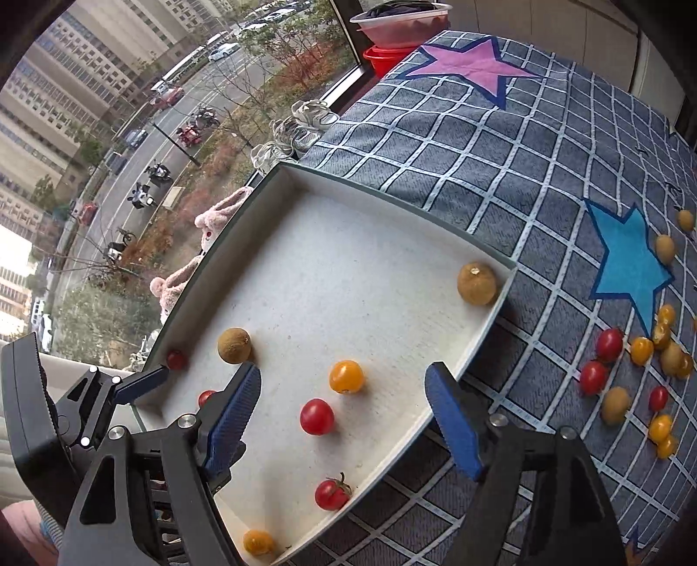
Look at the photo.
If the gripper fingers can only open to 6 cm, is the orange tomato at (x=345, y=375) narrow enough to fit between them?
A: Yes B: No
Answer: A
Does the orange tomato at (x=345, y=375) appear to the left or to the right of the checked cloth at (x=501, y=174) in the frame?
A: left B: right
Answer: A
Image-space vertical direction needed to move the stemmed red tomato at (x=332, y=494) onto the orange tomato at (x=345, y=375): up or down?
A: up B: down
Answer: A
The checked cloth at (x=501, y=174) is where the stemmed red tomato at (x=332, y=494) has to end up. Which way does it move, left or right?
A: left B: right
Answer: B
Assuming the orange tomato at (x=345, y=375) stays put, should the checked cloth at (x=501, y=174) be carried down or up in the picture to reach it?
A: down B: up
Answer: A
